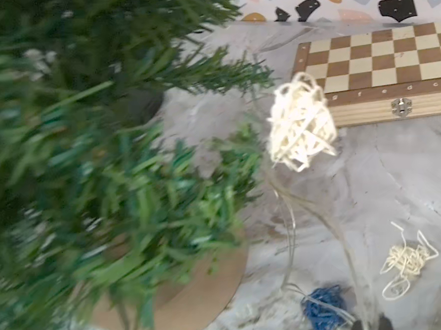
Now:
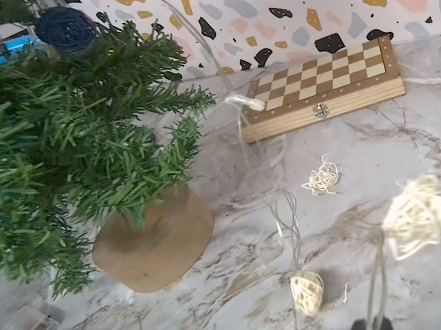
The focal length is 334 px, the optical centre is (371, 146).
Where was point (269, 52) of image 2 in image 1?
[315, 5]
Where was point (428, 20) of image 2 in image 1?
out of view
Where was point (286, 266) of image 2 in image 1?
out of view
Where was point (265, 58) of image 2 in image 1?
[310, 11]
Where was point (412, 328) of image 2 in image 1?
out of view
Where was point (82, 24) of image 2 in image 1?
out of view
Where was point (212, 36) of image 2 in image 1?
out of view
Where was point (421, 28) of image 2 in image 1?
out of view
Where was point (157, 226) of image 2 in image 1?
hidden
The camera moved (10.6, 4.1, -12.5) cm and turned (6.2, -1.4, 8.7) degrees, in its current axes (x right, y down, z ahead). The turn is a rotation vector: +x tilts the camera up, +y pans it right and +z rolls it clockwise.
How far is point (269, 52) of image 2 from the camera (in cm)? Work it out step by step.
Same point in image 1: (315, 5)
Lens distortion: small, but non-square pixels can throw off triangulation
Estimated depth ≈ 68.1 cm
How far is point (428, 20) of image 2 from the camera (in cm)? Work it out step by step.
Same point in image 1: out of view, so can't triangulate
Estimated depth ≈ 57.4 cm
